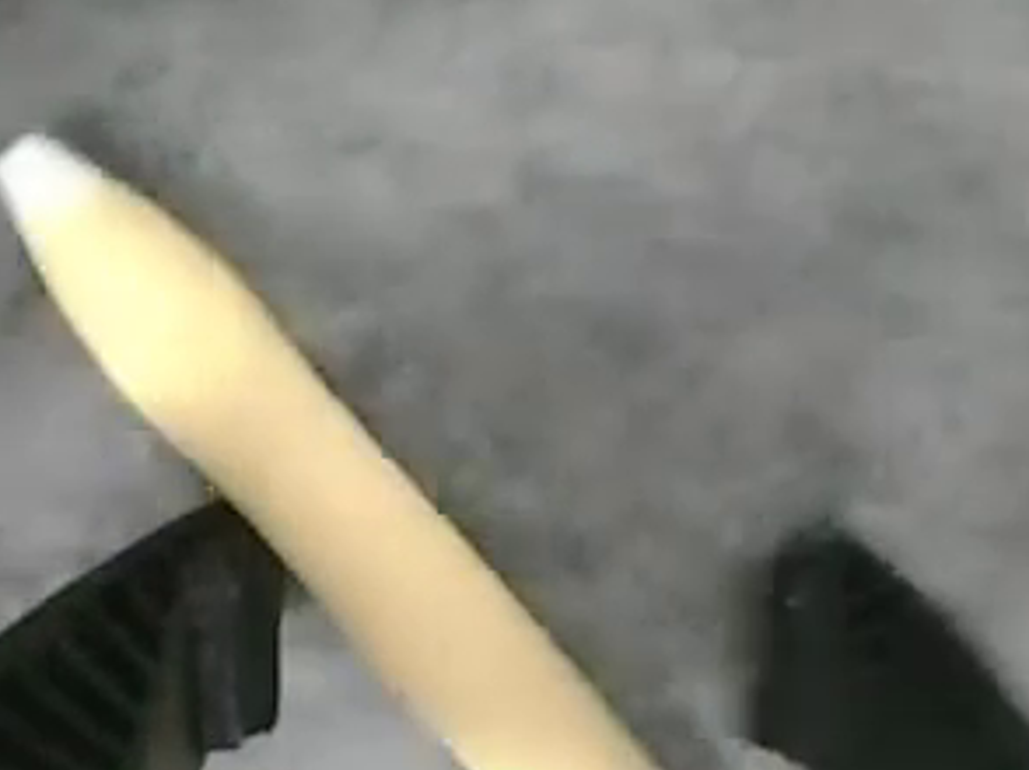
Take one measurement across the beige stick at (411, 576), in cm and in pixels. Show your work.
True size ≈ 1.1 cm
Endpoints: (348, 635), (459, 533)
Apparent size = sqrt((459 - 348)^2 + (635 - 533)^2) = 151 px
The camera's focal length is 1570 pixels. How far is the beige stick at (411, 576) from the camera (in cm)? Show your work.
Depth = focal length * true size / apparent size = 1570 * 1.1 / 151 = 11.4 cm
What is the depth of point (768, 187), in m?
0.11
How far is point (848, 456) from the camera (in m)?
0.12
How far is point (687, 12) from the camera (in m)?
0.10
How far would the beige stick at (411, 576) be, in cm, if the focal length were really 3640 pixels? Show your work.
Depth = focal length * true size / apparent size = 3640 * 1.1 / 151 = 26.5 cm
